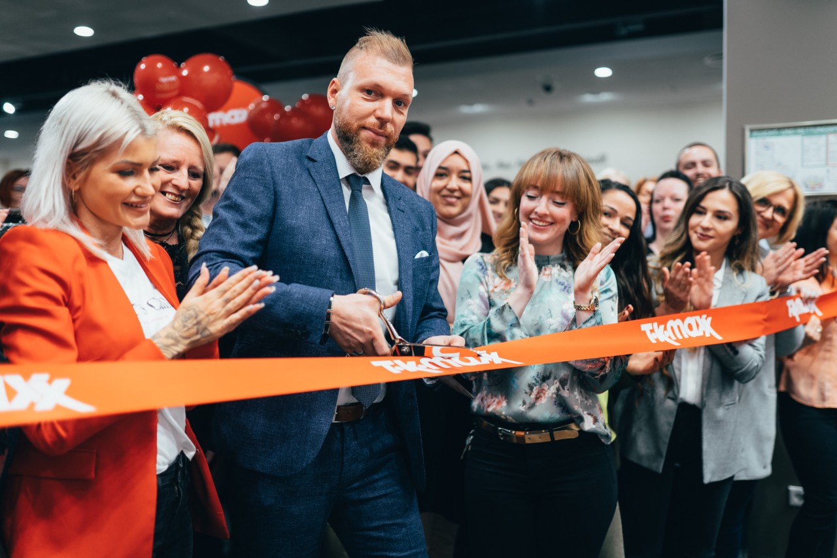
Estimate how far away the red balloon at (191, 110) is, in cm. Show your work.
Opposite edges: (164, 105), (208, 125)
True span ≈ 34.1 cm
Span in pixels = √((208 - 164)² + (125 - 105)²) = 48 px
Focal length ≈ 640 px
Depth = focal length · true span / span in pixels = 640 · 34.1 / 48 = 454.7 cm
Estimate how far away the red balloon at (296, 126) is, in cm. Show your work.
Opposite edges: (272, 129), (316, 129)
True span ≈ 36.4 cm
Span in pixels = 316 - 272 = 44 px
Depth = focal length · true span / span in pixels = 640 · 36.4 / 44 = 529.5 cm
